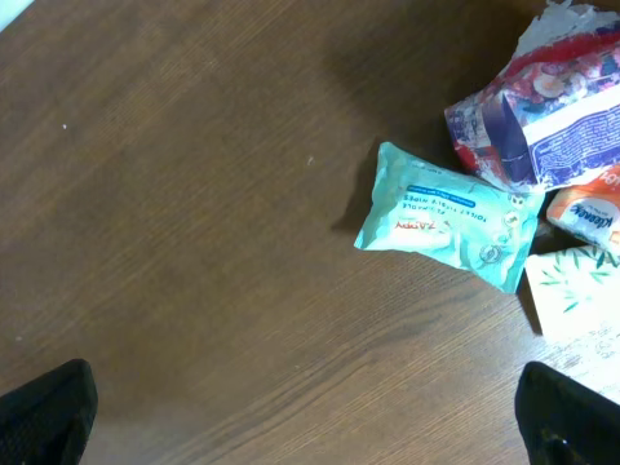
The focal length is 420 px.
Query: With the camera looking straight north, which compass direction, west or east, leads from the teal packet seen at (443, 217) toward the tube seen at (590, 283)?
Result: east
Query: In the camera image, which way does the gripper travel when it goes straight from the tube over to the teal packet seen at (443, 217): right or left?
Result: left
